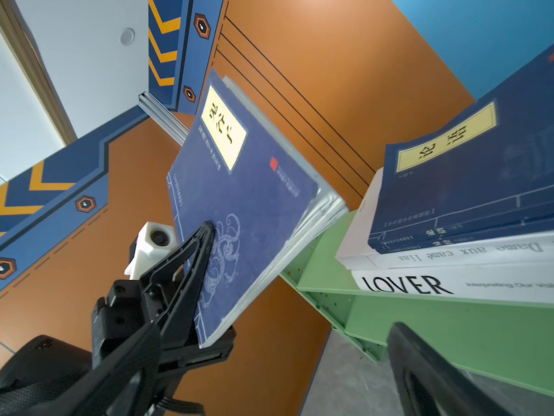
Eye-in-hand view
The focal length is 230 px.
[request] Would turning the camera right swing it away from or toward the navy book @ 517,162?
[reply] Toward
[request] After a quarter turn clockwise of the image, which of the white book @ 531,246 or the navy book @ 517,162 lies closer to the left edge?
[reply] The white book
